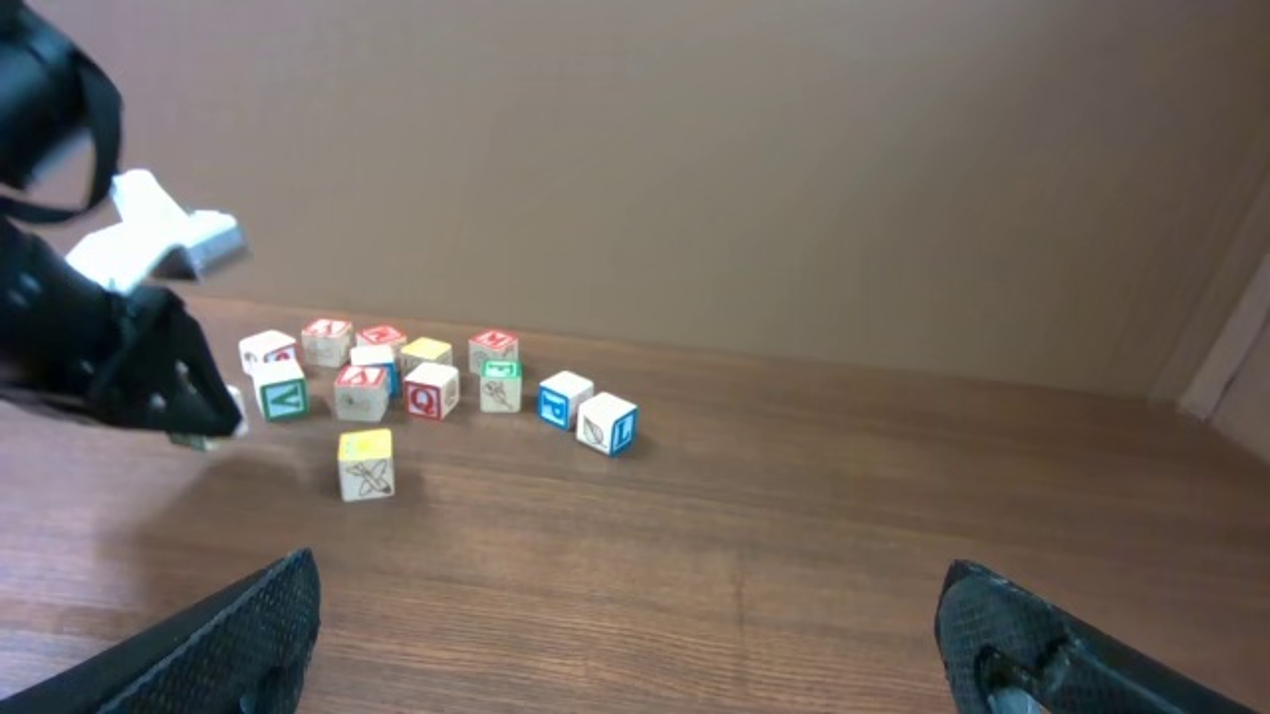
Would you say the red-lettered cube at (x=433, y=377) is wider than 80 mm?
nope
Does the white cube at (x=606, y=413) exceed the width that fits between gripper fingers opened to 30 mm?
yep
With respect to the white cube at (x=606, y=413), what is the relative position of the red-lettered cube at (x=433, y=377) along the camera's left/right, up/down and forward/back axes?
128 mm left, 24 mm up, 22 mm forward
